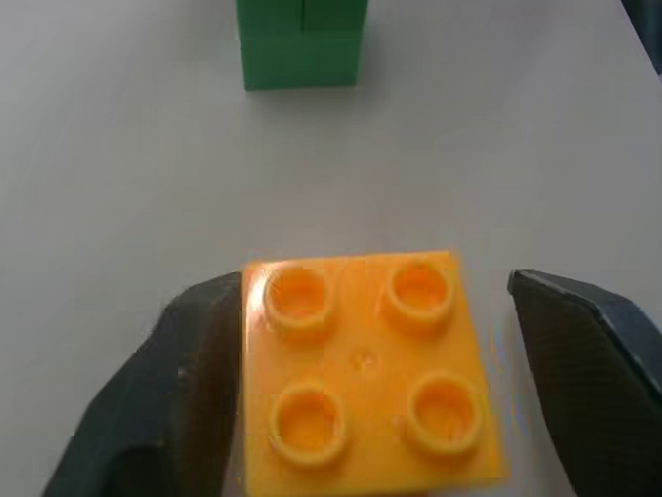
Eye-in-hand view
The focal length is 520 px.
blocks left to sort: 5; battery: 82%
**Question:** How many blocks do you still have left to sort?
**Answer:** I have 5 blocks left to sort.

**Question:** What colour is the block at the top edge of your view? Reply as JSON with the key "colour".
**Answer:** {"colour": "green"}

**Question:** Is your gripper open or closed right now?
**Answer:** It's open.

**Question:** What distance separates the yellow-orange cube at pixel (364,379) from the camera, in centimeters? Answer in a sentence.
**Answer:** From the viewpoint of this photo, the yellow-orange cube at pixel (364,379) is 7.6 cm away.

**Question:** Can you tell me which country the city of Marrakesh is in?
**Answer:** Marrakesh is in Morocco.

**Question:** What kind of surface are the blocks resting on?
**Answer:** They are resting on a smooth, plain grey surface.

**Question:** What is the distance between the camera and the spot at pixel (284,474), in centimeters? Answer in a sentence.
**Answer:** The spot at pixel (284,474) lies at roughly 6.9 cm from the camera.

